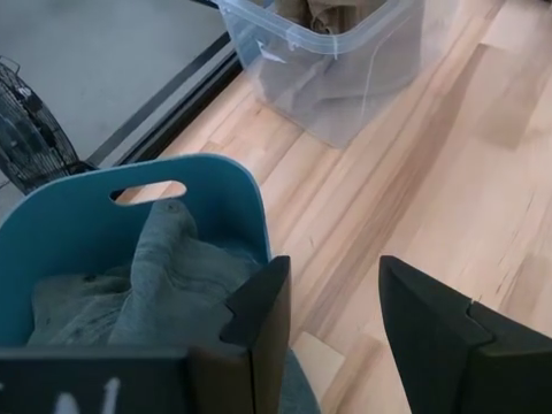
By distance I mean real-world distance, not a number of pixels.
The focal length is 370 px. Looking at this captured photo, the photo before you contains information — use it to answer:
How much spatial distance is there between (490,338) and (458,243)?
0.306 meters

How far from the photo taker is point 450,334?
6.2 cm

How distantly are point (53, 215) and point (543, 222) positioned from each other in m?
0.421

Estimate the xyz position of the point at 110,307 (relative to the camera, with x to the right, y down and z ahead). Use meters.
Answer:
(-0.110, 0.067, 0.256)

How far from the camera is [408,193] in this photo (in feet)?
1.206

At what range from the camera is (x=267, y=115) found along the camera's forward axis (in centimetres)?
45.3

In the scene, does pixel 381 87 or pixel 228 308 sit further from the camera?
pixel 381 87

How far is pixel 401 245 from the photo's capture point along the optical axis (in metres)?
0.341

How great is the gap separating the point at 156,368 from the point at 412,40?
0.414 meters

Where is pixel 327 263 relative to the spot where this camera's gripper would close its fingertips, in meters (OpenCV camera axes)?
(0.030, 0.033, 0.236)

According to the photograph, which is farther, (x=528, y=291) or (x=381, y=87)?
(x=381, y=87)

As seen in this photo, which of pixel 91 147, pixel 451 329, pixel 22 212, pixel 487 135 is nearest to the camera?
pixel 451 329

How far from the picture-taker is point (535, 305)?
0.294 metres

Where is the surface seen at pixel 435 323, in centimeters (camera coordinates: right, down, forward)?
(3.0, 2.2, 6.8)

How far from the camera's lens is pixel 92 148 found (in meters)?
1.776

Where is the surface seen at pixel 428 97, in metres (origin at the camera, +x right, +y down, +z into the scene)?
(0.180, -0.130, 0.428)

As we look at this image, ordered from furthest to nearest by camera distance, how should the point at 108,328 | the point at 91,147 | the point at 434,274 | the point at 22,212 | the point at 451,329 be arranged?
the point at 91,147, the point at 434,274, the point at 22,212, the point at 108,328, the point at 451,329

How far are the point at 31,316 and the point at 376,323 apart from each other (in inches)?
10.32

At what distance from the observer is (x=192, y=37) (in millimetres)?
2134

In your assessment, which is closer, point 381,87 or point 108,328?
point 108,328

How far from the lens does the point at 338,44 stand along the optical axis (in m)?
0.276

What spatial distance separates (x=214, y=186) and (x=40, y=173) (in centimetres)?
124.8

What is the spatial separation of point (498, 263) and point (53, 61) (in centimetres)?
251.4

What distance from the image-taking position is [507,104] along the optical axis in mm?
405

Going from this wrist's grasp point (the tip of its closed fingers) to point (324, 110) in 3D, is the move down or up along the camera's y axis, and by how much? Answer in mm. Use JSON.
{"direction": "up", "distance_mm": 116}

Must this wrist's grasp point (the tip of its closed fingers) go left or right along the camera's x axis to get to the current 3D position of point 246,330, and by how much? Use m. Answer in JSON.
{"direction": "left", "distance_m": 0.023}

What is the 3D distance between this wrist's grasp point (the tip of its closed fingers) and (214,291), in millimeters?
138
